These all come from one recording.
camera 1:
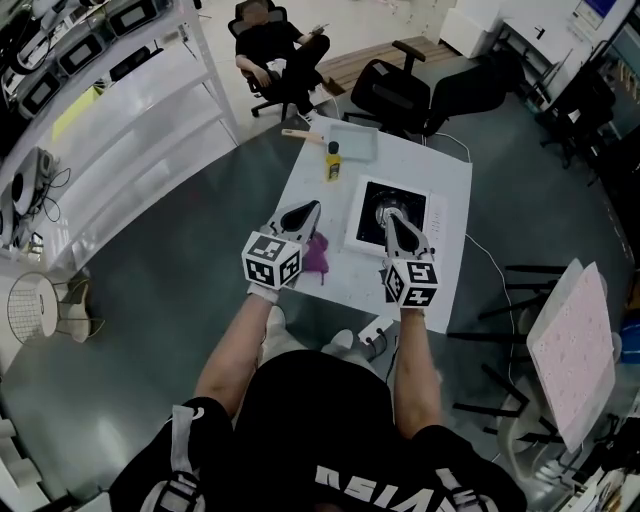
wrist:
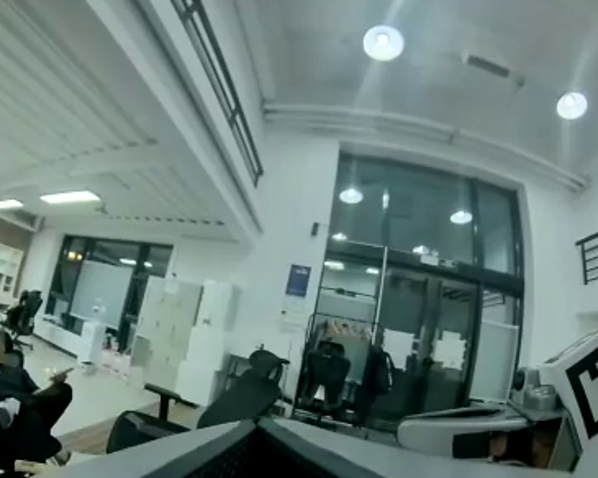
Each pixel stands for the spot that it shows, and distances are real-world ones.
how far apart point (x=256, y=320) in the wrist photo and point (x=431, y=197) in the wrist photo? Approximately 3.63 metres
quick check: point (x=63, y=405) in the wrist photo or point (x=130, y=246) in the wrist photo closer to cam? Point (x=63, y=405) in the wrist photo
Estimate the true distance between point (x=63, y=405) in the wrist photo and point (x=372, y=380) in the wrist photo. Approximately 3.36 metres
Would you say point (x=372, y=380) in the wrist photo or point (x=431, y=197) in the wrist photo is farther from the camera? Point (x=431, y=197) in the wrist photo
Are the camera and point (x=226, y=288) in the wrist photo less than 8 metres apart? Yes
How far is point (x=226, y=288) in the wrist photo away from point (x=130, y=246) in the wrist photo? Approximately 2.50 metres
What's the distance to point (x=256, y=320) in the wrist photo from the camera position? Approximately 3.28 metres
